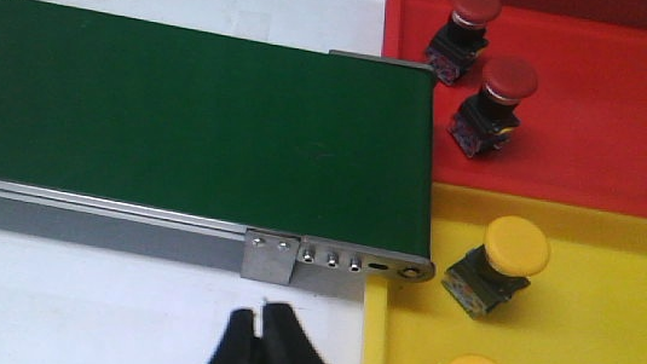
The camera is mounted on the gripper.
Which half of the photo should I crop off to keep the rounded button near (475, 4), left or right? Left.
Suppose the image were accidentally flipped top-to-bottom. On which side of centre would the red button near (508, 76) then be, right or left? Right.
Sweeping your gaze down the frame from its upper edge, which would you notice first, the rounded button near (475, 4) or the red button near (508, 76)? The rounded button.
